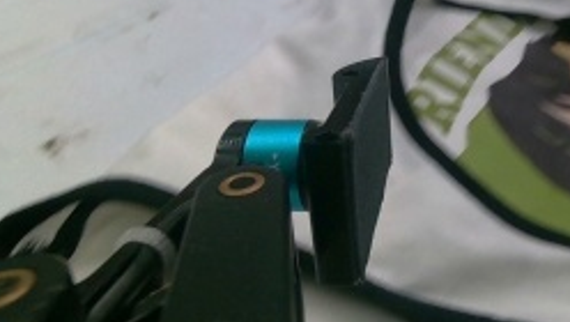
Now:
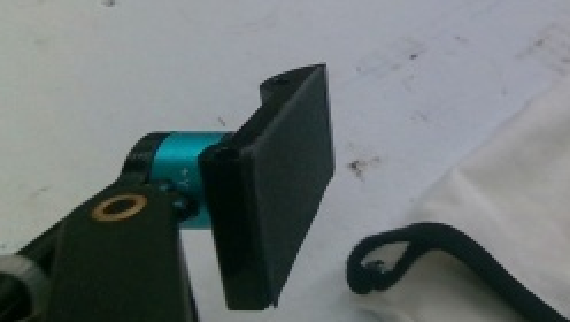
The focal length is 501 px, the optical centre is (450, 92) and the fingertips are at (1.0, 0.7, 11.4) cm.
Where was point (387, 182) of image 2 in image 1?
[94, 159]
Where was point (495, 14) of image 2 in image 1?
out of view
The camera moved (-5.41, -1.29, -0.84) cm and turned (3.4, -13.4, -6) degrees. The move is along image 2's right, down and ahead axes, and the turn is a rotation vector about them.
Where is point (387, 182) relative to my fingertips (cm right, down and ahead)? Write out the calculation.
Match in image 1: (94, 159)
Lens distortion: small
Corrected for the turn = (94, 159) rotated by (-3.4, 13.4, 6) degrees = (240, 152)
Disparity in x = 240 - 387 = -147 px
Pixels from centre = 240 - 450 = -210 px
Depth = (focal length * move right - pixels from centre * move ahead) / disparity = (501 * (-5.41) - (-210) * (-0.84)) / (-147) = (-2710.41 - 176.4) / (-147) = -2886.81 / (-147) = 19.6 cm
Right of the camera = (x - centre x) * depth / focal length = (387 - 450) * 19.6 / 501 = -2.5 cm
Down from the camera = (y - centre y) * depth / focal length = (182 - 92) * 19.6 / 501 = 3.5 cm
Offset = (right, down, depth) - fingertips = (-2.5, 3.5, 19.6) - (1.0, 0.7, 11.4) = (-3.5, 2.8, 8.2) cm
Between the fingers? no
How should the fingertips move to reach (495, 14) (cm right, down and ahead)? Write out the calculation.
Match in image 1: out of view, so can't triangulate
Depth by eye ~ 29.7 cm
Right of the camera = (x - centre x) * depth / focal length = (495 - 450) * 29.7 / 501 = 2.7 cm
Down from the camera = (y - centre y) * depth / focal length = (14 - 92) * 29.7 / 501 = -4.6 cm
Offset = (right, down, depth) - fingertips = (2.7, -4.6, 29.7) - (1.0, 0.7, 11.4) = (1.7, -5.3, 18.3) cm
Between the fingers? no
